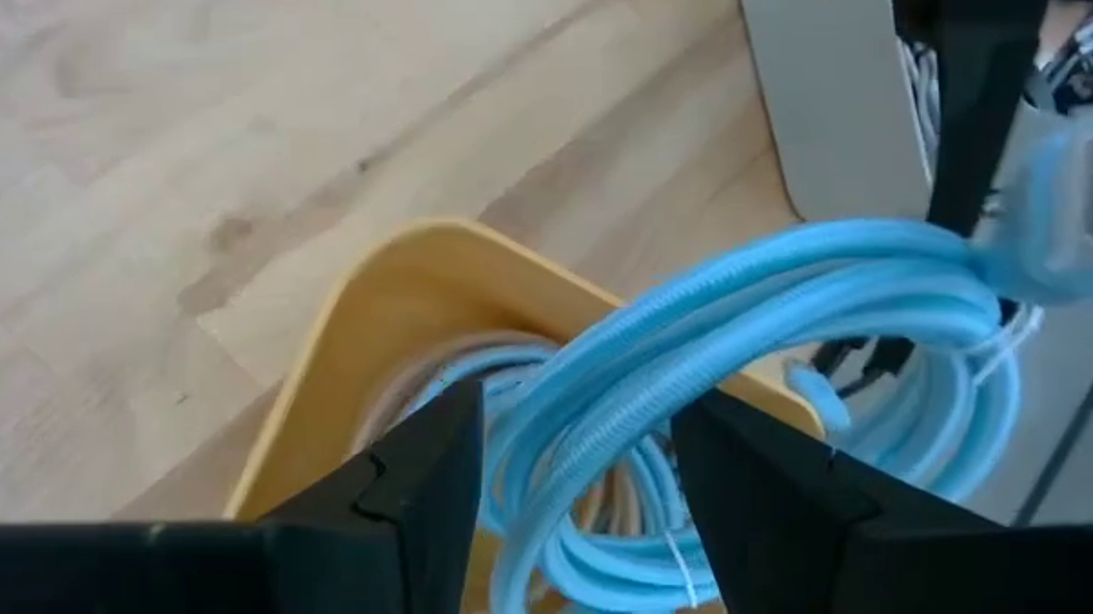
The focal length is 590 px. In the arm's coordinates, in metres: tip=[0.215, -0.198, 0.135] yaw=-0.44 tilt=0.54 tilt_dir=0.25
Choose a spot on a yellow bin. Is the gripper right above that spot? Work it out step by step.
Yellow bin: pixel (449, 284)
Going straight down, the gripper lands at: (574, 395)
Gap right in the image ~ 0.014 m (measured parallel to the ground, though from here the point appears left of the landing spot)
Gap up in the image ~ 0.020 m
Image right, in the arm's axes = (cos(yaw), sin(yaw)) = (cos(-0.44), sin(-0.44)) = (0.905, -0.426)
Image up, in the arm's axes = (-sin(yaw), cos(yaw)) = (0.426, 0.905)
Move = gap right * image right + gap up * image up = 0.014 * (0.905, -0.426) + 0.020 * (0.426, 0.905) = (0.021, 0.012) m
Target = tip + move = (0.215, -0.198) + (0.021, 0.012) = (0.236, -0.186) m
Distance to move = sqrt(0.021**2 + 0.012**2) = 0.024 m
Lined up (within 0.02 m)? 0.024 >= 0.02, so no
